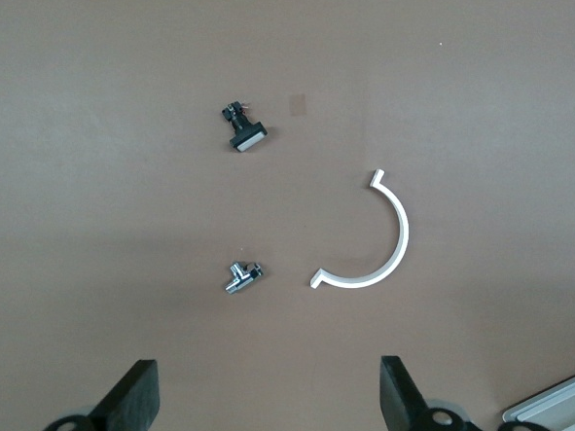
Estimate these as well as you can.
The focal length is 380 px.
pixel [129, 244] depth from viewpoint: 57 centimetres
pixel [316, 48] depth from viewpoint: 53 centimetres
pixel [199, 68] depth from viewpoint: 54 centimetres
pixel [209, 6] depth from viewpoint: 53 centimetres
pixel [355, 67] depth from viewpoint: 53 centimetres
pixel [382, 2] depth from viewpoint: 52 centimetres
